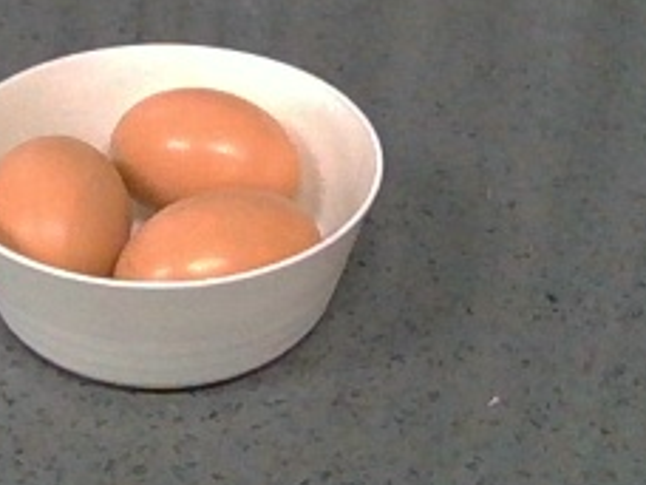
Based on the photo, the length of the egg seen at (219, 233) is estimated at 0.049 meters.
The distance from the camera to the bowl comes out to 0.269 meters.
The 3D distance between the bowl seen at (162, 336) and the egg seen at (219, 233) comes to 0.028 meters.
